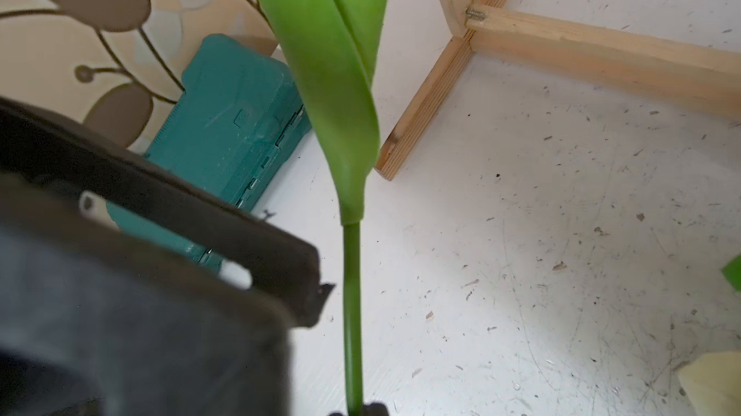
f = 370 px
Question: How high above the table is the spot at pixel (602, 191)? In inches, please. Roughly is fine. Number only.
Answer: 0

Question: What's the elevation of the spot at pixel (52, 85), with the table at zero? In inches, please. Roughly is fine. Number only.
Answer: 6

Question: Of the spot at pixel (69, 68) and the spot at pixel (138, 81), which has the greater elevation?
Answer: spot at pixel (69, 68)

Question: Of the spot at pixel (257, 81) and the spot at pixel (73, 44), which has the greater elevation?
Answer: spot at pixel (73, 44)

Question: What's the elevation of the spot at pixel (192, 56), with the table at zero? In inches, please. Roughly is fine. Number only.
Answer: 2

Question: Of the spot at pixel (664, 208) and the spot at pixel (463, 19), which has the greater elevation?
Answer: spot at pixel (463, 19)

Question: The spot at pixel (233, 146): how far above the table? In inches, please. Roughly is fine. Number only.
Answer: 2

